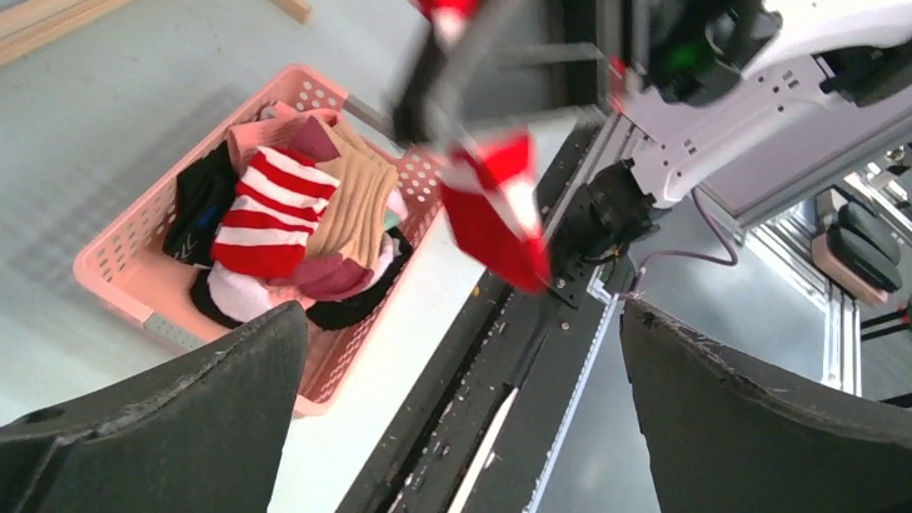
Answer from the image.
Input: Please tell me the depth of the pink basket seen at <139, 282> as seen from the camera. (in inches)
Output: 17.8 inches.
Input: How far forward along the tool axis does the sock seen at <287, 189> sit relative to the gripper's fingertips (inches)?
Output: 10.2 inches.
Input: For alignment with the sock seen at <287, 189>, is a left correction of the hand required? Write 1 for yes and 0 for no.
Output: 1
